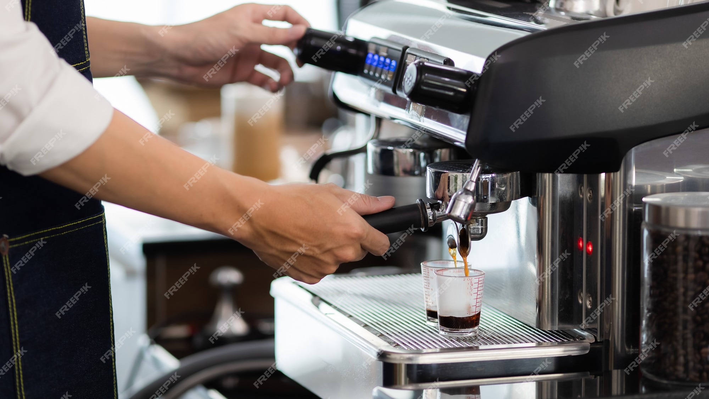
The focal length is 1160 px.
Depth to the measuring shot glass located at (458, 301), please. Use cm. Leave out the unit.
Answer:
107.8
how far the measuring shot glass located at (458, 301) from the drip tray located at (407, 327)
Use cm. Leave out the unit.
Answer:
7.4
What distance separates the drip tray located at (407, 327) from the camera in cm? Leave out the unit.
Answer:
112.8
What distance separates point (618, 306) from the camera in cm? Leave out the unit.
Answer:
107.0
In three-dimensional space, how far apart are point (706, 183) and point (202, 188) in cm? Leave out the unit.
Answer:
46.9
Please report the distance between the lens and point (54, 294). Use cm. Leave out the unit.
Answer:
113.2
Where along the depth axis is point (202, 188), counting from the camera in cm? Leave out the unit.
Answer:
105.1
Tell me the distance between point (618, 306) and point (54, 294). Use cm. Leave out the unit.
Answer:
53.9
